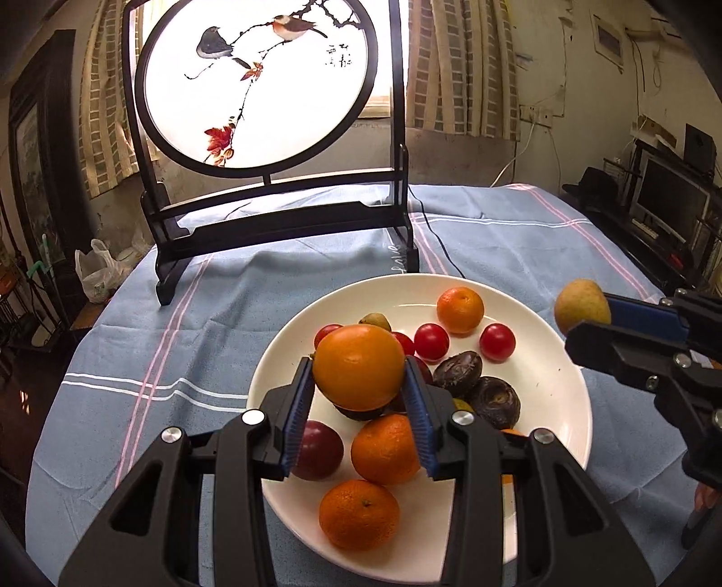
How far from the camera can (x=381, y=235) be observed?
40.9 centimetres

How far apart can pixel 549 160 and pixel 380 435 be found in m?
1.33

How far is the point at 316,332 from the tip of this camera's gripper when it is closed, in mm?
110

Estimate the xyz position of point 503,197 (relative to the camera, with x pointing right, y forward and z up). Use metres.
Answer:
(0.323, 0.525, 0.219)

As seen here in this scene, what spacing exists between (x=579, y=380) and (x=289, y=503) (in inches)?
8.75

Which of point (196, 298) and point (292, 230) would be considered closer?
point (196, 298)

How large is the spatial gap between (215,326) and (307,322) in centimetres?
10.6

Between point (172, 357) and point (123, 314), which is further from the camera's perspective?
point (123, 314)

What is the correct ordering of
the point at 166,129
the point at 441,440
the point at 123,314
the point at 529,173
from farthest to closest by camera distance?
1. the point at 529,173
2. the point at 123,314
3. the point at 166,129
4. the point at 441,440

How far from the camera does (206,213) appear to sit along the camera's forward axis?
50.6 centimetres

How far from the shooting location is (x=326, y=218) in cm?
35.6

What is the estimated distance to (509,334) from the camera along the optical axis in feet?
0.67

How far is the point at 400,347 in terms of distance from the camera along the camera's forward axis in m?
0.11

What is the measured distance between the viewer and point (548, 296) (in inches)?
11.20

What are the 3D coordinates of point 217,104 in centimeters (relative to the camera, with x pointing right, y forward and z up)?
(-16.3, 23.5, 22.5)

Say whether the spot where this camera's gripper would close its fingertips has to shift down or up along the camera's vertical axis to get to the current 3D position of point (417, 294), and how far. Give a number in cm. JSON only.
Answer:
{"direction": "up", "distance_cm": 3.7}

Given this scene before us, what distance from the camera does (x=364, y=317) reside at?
235 mm

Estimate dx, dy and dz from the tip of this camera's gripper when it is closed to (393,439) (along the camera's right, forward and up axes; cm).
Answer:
(2.0, 0.2, -4.0)

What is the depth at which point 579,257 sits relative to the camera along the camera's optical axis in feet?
1.12

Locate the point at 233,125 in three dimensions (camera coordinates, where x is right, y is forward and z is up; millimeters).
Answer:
(-146, 259, 203)

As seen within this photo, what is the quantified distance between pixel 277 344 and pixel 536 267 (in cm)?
34.7

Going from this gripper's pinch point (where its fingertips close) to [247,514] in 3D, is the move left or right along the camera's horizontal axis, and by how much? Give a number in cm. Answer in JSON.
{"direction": "left", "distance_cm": 2.3}

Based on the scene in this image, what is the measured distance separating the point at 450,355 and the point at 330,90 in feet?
1.04

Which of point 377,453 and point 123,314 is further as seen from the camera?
point 123,314

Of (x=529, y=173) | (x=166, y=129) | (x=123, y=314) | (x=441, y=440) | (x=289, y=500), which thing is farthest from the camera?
(x=529, y=173)

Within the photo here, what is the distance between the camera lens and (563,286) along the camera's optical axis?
0.30m

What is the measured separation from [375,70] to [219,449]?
0.37m
